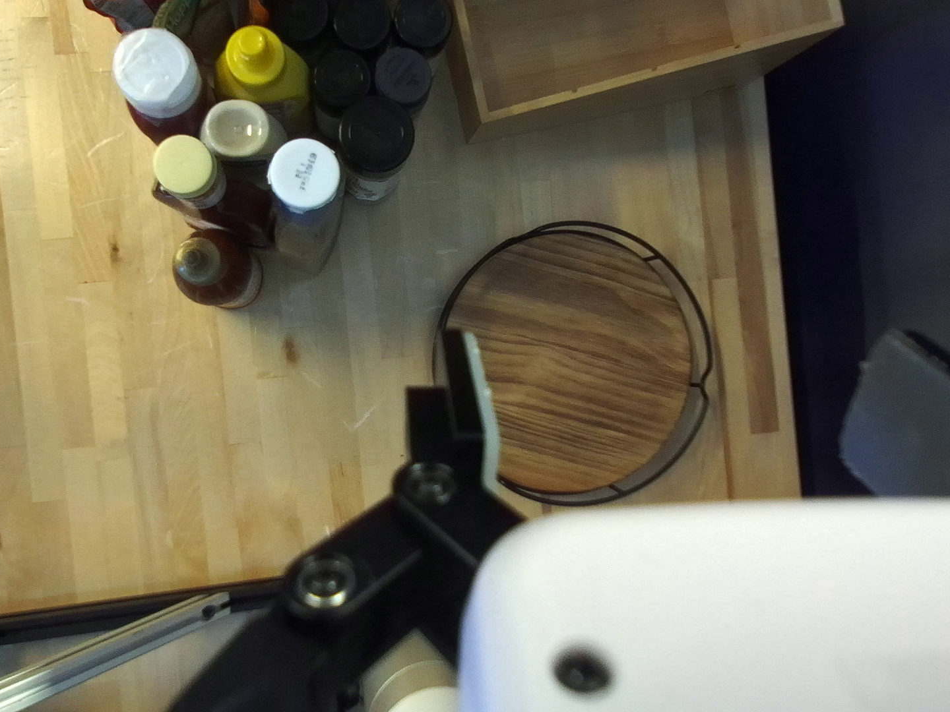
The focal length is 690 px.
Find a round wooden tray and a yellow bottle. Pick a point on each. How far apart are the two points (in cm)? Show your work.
Round wooden tray: pixel (570, 310), depth ≈ 60.8 cm
Yellow bottle: pixel (262, 70), depth ≈ 47.6 cm
Difference across the image ≈ 29.1 cm
Depth difference = 60.8 - 47.6 = 13.2 cm
Straight-line distance = √(difference across the image² + depth difference²) = √(29.1² + 13.2²) = 32.0 cm
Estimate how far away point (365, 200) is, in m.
0.602
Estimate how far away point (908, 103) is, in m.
0.683
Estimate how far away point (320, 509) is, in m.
0.617
